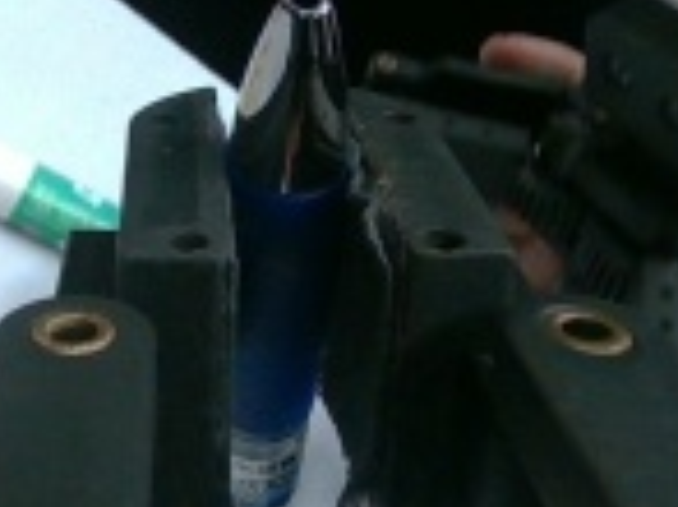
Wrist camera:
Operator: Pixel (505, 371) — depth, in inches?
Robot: Around 3.0in.
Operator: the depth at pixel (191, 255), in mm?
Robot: Maybe 79mm.
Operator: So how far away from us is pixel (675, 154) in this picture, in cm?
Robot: Depth: 25.1cm.
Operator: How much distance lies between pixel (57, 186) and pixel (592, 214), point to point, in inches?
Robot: Best guess: 8.0in.
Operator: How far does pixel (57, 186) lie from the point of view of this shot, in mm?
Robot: The camera is 373mm from pixel (57, 186).
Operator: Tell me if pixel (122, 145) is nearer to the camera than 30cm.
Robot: No.
